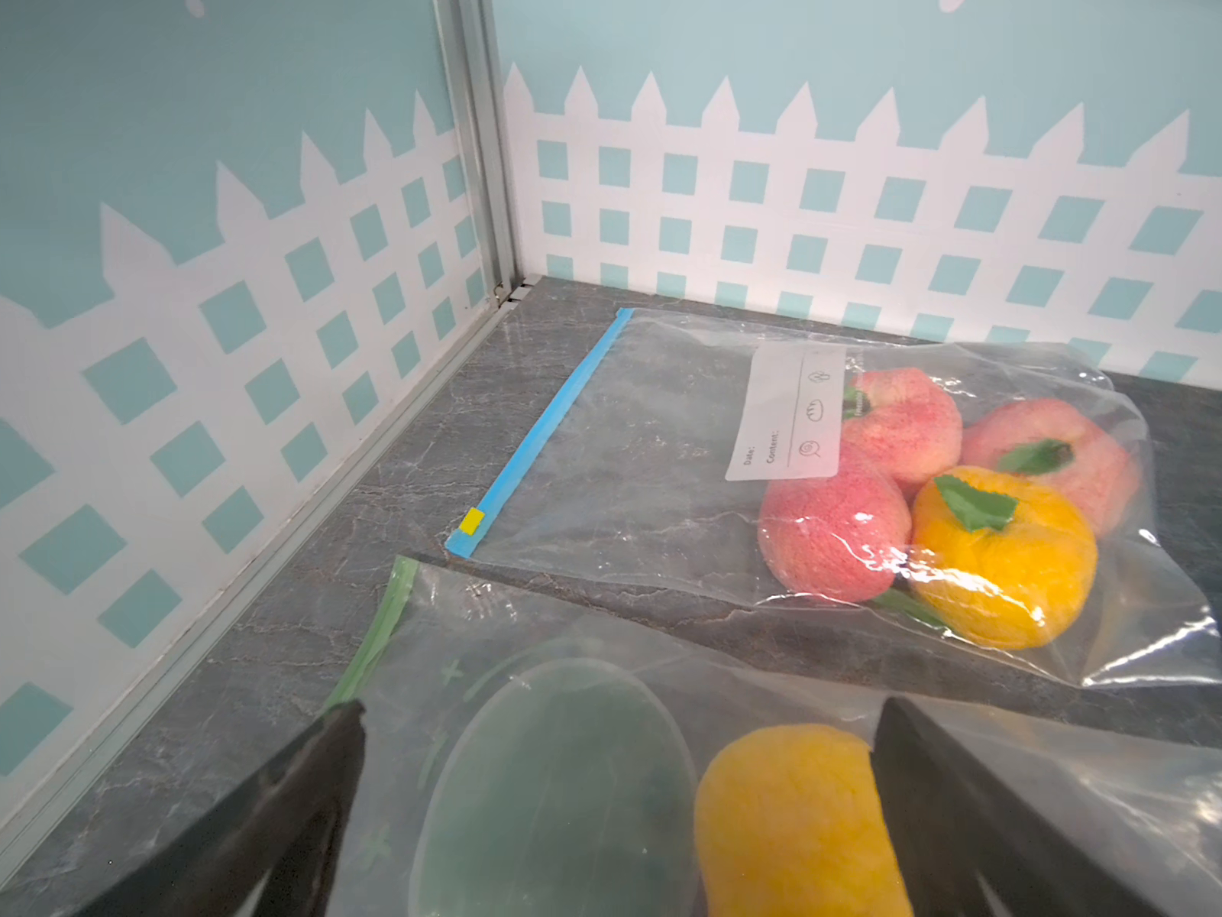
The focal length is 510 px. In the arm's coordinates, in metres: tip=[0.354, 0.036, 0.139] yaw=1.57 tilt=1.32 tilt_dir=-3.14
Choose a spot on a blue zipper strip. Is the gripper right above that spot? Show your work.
Blue zipper strip: at (461, 542)
Spot straight below the gripper: (622, 890)
Offset right in the image ≈ -0.086 m
Offset up in the image ≈ 0.139 m
Image right, in the arm's axes = (cos(yaw), sin(yaw)) = (cos(1.57), sin(1.57)) = (0.001, 1.000)
Image up, in the arm's axes = (-sin(yaw), cos(yaw)) = (-1.000, 0.001)
Move = offset right × image right + offset up × image up = -0.086 × (0.001, 1.000) + 0.139 × (-1.000, 0.001) = (-0.139, -0.086) m
Goal = tip + move = (0.354, 0.036) + (-0.139, -0.086) = (0.215, -0.050) m
Distance to move = √((-0.139)² + (-0.086)²) = 0.163 m
Lined up (within 0.02 m)? 0.163 ≥ 0.02, so no
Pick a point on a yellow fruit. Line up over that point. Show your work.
Yellow fruit: at (1006, 581)
Spot straight below the gripper: (622, 890)
Offset right in the image ≈ 0.153 m
Offset up in the image ≈ 0.080 m
Image right, in the arm's axes = (cos(yaw), sin(yaw)) = (cos(1.57), sin(1.57)) = (0.001, 1.000)
Image up, in the arm's axes = (-sin(yaw), cos(yaw)) = (-1.000, 0.001)
Move = offset right × image right + offset up × image up = 0.153 × (0.001, 1.000) + 0.080 × (-1.000, 0.001) = (-0.080, 0.153) m
Goal = tip + move = (0.354, 0.036) + (-0.080, 0.153) = (0.274, 0.189) m
Distance to move = √((-0.080)² + 0.153²) = 0.173 m
Lined up to begin with (within 0.02 m)? 0.173 ≥ 0.02, so no
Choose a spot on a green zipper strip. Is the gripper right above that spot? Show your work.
Green zipper strip: at (405, 568)
Spot straight below the gripper: (622, 890)
Offset right in the image ≈ -0.110 m
Offset up in the image ≈ 0.122 m
Image right, in the arm's axes = (cos(yaw), sin(yaw)) = (cos(1.57), sin(1.57)) = (0.001, 1.000)
Image up, in the arm's axes = (-sin(yaw), cos(yaw)) = (-1.000, 0.001)
Move = offset right × image right + offset up × image up = -0.110 × (0.001, 1.000) + 0.122 × (-1.000, 0.001) = (-0.122, -0.110) m
Goal = tip + move = (0.354, 0.036) + (-0.122, -0.110) = (0.232, -0.074) m
Distance to move = √((-0.122)² + (-0.110)²) = 0.164 m
Lined up (within 0.02 m)? 0.164 ≥ 0.02, so no
